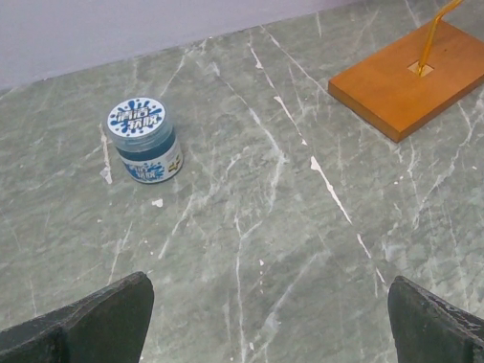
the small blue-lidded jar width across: 61 millimetres
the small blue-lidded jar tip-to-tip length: 91 millimetres
